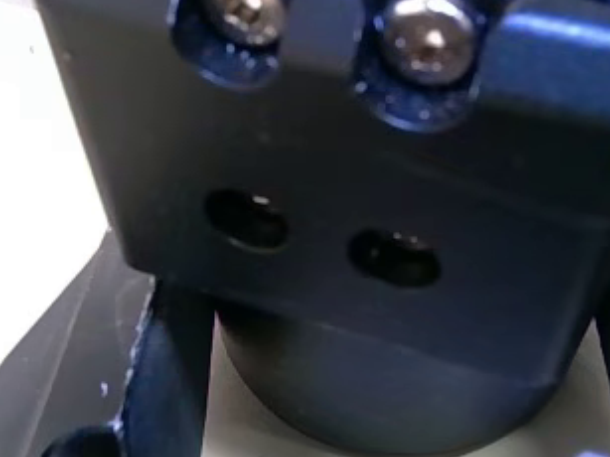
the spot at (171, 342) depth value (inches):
2.8
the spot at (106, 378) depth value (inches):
2.5
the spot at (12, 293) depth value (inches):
4.1
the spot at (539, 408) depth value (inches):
3.6
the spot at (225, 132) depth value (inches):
2.0
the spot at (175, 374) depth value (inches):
2.8
